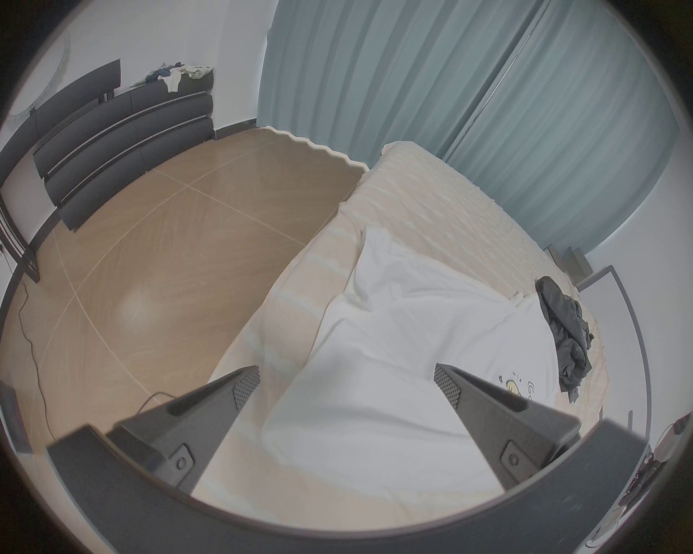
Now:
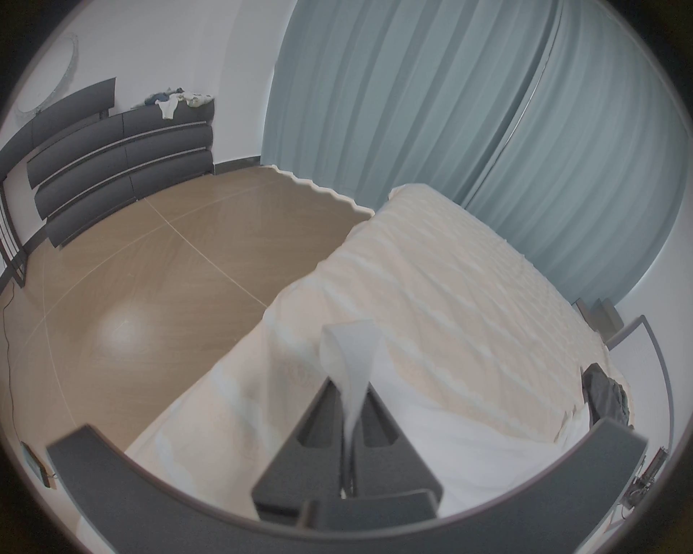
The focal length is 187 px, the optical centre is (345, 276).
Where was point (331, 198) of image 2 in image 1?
[327, 154]
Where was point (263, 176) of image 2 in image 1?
[260, 137]
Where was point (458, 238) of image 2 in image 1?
[435, 181]
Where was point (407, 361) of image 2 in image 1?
[408, 228]
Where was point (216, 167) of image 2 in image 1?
[216, 132]
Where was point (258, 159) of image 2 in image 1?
[254, 122]
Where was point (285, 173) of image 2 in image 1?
[282, 133]
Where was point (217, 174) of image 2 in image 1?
[218, 139]
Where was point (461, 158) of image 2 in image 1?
[443, 119]
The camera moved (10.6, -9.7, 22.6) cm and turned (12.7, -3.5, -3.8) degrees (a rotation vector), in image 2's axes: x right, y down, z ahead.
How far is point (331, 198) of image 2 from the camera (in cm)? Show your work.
In image 1: (327, 154)
Lens distortion: too large to triangulate
Depth ≈ 136.9 cm
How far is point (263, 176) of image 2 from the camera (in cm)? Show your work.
In image 1: (260, 137)
Lens distortion: too large to triangulate
Depth ≈ 131.1 cm
